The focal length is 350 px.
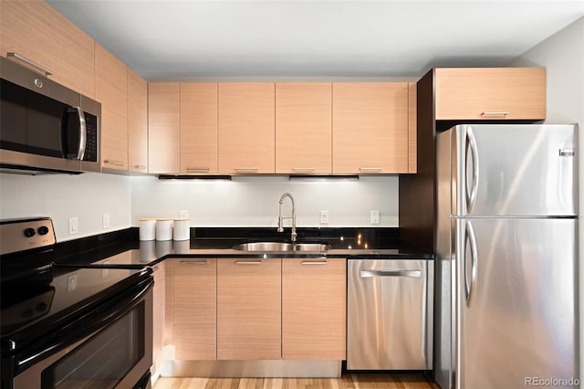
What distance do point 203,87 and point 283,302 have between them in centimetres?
171

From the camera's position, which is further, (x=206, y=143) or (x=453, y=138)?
(x=206, y=143)

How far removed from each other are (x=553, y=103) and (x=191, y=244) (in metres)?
2.72

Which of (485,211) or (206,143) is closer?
(485,211)

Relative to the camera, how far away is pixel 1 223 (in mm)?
1603

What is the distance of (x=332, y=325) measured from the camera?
2428mm

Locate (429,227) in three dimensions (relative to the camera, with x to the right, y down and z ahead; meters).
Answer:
(0.94, 0.23, 2.43)

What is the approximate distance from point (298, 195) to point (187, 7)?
5.46ft

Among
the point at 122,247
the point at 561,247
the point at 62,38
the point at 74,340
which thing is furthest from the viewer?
the point at 122,247

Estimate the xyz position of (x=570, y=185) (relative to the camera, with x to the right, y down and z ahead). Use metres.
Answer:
(1.64, -0.05, 2.08)

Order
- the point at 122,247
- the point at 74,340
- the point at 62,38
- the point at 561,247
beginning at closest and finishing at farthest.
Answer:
the point at 74,340 < the point at 62,38 < the point at 561,247 < the point at 122,247

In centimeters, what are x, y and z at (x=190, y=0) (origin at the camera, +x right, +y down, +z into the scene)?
(-54, -102, 186)

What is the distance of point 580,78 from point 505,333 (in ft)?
5.15

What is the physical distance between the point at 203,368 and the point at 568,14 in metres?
3.20

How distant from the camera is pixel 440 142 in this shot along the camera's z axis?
91.7 inches

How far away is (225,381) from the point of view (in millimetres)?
2469

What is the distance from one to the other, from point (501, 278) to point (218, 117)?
2200 millimetres

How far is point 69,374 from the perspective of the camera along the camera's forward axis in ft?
3.88

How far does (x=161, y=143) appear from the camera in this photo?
2719 mm

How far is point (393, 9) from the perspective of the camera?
76.5 inches

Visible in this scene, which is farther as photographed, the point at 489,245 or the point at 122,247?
the point at 122,247

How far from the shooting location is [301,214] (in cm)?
307

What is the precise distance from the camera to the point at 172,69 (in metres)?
2.88
